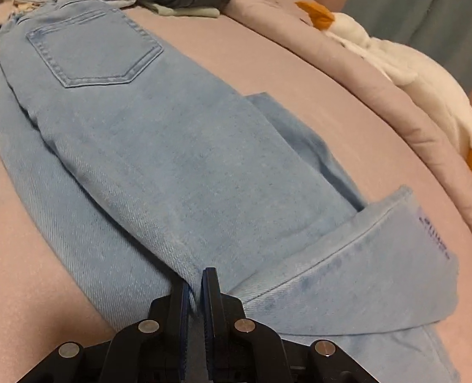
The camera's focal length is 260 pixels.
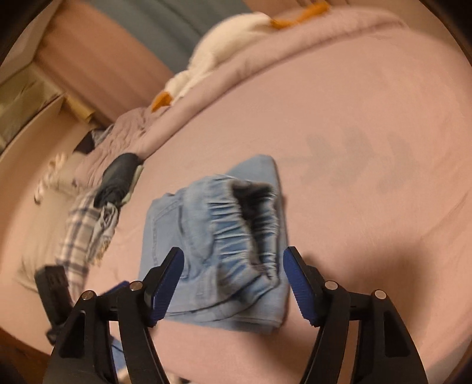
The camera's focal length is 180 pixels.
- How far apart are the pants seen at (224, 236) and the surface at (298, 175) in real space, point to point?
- 9.9 centimetres
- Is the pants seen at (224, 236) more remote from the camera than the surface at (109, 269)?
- no
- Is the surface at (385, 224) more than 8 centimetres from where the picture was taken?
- yes
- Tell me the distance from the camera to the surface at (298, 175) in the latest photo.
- About 17.9 centimetres.
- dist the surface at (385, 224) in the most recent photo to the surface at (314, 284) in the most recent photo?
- Around 8.2 centimetres, point to point.
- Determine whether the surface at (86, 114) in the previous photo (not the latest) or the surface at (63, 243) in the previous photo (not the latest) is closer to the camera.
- The nearer one is the surface at (63, 243) in the previous photo (not the latest).
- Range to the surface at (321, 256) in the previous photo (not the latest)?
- Around 14.9 centimetres.
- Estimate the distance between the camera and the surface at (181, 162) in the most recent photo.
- Depth: 40.8 centimetres.
